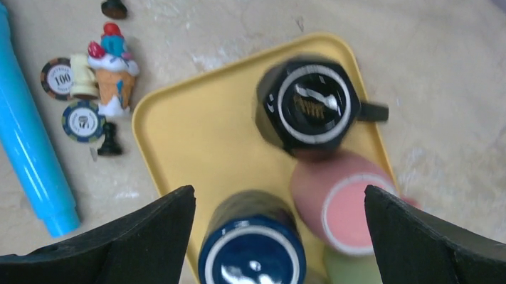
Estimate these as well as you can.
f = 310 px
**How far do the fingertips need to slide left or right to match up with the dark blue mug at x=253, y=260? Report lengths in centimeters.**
left 1.9

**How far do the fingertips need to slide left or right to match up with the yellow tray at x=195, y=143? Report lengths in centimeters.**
left 8.2

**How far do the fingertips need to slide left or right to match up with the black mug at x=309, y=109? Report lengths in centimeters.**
right 1.9

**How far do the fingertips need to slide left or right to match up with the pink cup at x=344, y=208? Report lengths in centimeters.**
right 4.5

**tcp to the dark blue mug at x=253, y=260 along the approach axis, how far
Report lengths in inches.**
0.7

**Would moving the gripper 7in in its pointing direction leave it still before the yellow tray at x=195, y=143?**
no

